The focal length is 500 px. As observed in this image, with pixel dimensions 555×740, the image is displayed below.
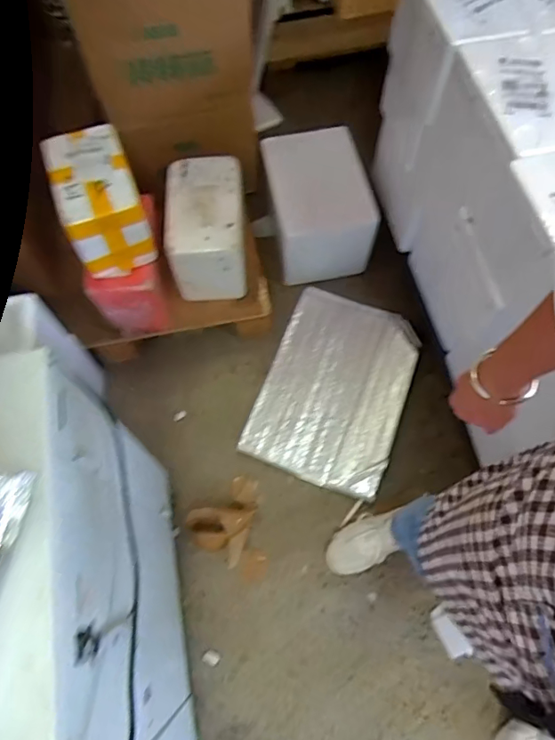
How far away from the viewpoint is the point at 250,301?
121.8 cm

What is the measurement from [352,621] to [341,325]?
0.704 m

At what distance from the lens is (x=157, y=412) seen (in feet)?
4.024

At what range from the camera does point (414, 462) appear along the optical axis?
1.187 m

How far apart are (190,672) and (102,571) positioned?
0.543 meters

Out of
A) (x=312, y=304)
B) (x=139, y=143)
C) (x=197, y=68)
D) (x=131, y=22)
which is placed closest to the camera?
(x=131, y=22)

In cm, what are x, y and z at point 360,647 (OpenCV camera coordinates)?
(17.4, 57.9, 105.2)

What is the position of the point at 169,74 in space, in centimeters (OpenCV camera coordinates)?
(-22.1, -60.4, 102.9)

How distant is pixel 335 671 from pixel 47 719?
2.480 feet

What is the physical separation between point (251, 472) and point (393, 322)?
53.8 centimetres

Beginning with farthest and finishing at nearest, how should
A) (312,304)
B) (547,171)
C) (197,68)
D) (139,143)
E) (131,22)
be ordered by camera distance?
(312,304) > (139,143) > (197,68) > (131,22) > (547,171)

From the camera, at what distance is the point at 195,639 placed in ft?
3.427

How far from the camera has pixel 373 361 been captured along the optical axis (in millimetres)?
1286

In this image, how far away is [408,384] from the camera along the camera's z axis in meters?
1.251

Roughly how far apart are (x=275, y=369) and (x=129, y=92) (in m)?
0.692

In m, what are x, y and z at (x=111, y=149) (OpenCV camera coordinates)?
(-0.331, -0.440, 1.005)

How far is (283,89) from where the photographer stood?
1.633m

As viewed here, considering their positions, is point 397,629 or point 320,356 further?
point 320,356

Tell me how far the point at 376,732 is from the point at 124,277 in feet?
3.440

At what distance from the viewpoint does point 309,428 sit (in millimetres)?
1222

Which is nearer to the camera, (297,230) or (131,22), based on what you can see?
(131,22)

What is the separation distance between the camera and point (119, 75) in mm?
1007

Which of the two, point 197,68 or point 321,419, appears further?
point 321,419
